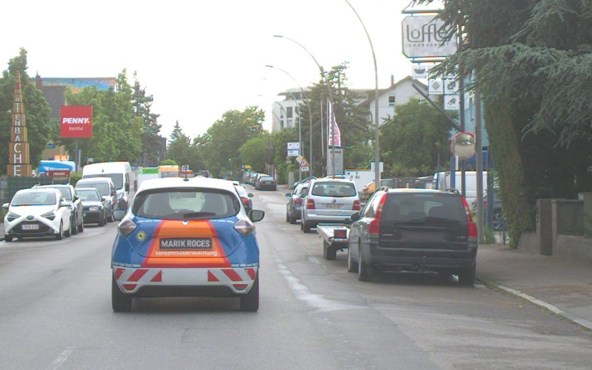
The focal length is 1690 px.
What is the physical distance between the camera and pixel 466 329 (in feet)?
60.6

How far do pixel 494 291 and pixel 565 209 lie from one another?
325 inches

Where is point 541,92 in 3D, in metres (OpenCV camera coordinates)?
(4.20, -1.56, 29.01)

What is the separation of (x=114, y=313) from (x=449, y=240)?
7138 millimetres

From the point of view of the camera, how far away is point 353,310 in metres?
20.5

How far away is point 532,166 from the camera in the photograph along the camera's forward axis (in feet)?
110

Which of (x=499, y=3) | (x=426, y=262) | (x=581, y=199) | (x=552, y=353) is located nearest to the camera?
(x=552, y=353)

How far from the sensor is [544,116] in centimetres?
3277

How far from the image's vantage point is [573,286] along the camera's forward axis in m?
24.8

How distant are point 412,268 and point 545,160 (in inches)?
323

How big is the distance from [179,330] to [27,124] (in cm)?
5963

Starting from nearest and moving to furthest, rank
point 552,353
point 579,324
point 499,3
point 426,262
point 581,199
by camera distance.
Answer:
1. point 552,353
2. point 579,324
3. point 426,262
4. point 499,3
5. point 581,199

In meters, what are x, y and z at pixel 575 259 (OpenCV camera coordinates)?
(5.07, 1.34, 30.76)

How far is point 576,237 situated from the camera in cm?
3100

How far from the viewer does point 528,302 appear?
2287 centimetres

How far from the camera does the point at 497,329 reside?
1871cm

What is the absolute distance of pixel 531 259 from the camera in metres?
32.1

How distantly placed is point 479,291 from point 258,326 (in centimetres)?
731

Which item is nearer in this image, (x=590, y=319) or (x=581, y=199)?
(x=590, y=319)

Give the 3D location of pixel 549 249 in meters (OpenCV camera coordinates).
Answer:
(5.05, 1.28, 33.87)

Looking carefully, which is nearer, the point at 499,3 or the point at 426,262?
the point at 426,262

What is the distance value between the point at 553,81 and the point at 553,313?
345 inches
